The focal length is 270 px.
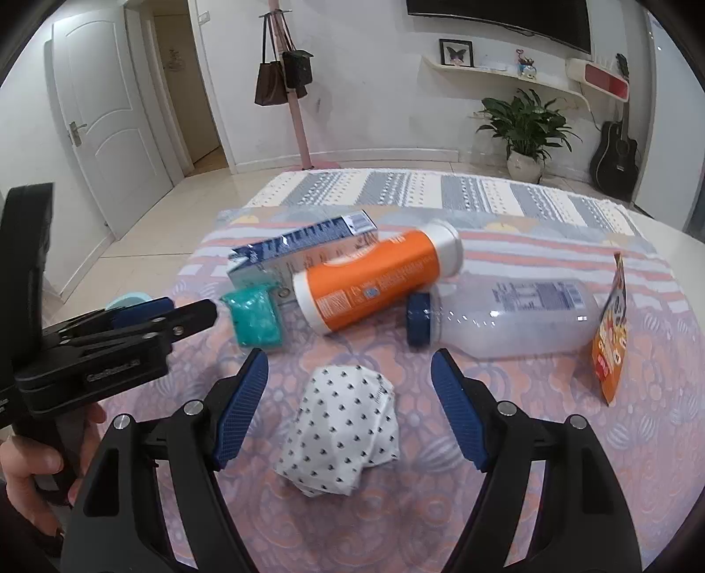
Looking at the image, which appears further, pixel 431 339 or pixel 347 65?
pixel 347 65

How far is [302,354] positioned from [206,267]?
0.187 m

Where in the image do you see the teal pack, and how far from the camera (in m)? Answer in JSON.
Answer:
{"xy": [256, 320], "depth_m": 0.202}

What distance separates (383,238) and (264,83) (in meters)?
1.248

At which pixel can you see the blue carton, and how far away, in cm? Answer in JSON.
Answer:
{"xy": [304, 247], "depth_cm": 21.9}

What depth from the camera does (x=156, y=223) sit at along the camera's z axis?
145.5 cm

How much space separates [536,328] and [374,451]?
13.8cm

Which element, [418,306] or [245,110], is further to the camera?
[245,110]

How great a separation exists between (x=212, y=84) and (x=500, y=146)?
1.894m

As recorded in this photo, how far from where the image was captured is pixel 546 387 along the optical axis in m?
0.159

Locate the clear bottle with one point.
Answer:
[516,318]

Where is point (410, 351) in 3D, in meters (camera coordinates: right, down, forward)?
(0.045, 0.050, 0.203)

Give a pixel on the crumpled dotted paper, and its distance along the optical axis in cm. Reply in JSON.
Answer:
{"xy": [344, 428], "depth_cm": 14.8}

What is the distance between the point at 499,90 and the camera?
1044 millimetres

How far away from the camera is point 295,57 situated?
933 mm

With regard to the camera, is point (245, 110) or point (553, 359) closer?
point (553, 359)

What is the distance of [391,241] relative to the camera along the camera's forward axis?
0.188 m

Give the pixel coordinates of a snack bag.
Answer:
(610, 335)

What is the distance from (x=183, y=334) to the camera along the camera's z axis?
13.6cm

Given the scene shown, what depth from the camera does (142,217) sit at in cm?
161.6

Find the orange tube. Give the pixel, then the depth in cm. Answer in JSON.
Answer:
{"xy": [375, 282], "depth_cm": 17.8}

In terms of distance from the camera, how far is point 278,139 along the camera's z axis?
61.25 inches

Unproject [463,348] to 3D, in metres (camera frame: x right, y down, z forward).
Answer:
(0.081, 0.046, 0.183)
